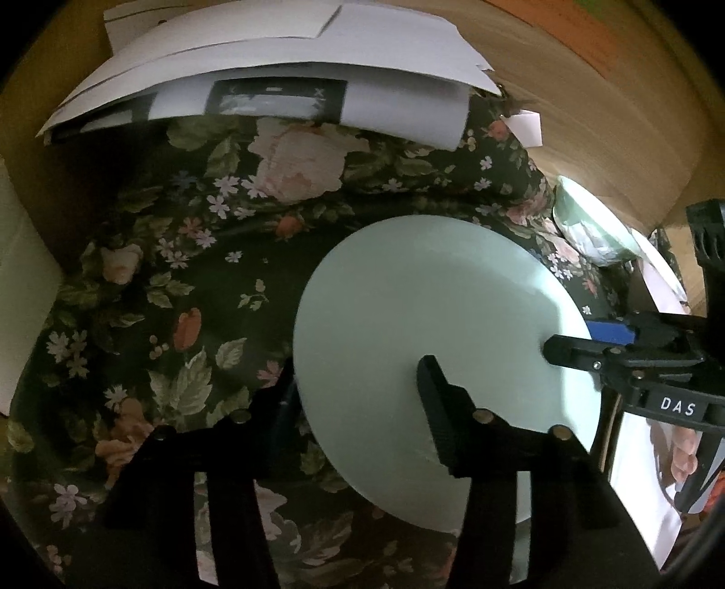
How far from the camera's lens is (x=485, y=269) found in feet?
0.56

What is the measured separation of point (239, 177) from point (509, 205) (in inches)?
8.86

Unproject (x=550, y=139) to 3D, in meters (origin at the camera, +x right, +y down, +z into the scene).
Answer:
(0.228, -0.184, 0.239)

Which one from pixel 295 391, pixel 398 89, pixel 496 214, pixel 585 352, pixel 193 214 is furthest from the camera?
pixel 496 214

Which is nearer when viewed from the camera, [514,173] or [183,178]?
[183,178]

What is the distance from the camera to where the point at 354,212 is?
18.2 centimetres

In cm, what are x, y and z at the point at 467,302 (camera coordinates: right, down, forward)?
(6.2, 0.7, 15.6)

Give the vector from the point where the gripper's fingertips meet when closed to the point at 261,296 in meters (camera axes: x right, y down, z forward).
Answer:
(-0.052, -0.032, 0.007)

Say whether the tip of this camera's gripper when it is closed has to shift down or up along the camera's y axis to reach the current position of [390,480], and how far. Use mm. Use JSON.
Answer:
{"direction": "down", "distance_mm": 34}

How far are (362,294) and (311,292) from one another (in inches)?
1.00

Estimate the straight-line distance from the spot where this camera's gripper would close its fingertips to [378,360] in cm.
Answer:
1.3

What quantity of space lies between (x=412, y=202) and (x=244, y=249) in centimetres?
12.3

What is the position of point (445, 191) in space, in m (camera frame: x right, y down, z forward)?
(0.060, -0.071, 0.183)

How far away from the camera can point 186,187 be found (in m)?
0.12

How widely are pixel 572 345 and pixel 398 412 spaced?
10.8 cm

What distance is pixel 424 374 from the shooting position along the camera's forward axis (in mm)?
106

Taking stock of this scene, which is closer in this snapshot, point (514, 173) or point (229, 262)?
point (229, 262)

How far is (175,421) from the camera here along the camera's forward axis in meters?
0.09

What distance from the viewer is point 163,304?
0.408 feet

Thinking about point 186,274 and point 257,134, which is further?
point 186,274

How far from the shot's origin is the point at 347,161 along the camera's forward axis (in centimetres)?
13.6

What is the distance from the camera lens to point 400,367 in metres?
0.12

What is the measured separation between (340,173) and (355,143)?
1.9cm

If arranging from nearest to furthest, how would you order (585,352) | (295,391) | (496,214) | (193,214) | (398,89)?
(398,89) → (295,391) → (585,352) → (193,214) → (496,214)

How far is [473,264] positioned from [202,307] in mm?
165

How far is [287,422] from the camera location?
83 mm

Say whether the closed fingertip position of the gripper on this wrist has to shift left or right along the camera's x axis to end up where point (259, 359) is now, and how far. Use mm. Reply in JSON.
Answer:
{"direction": "left", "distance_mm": 48}
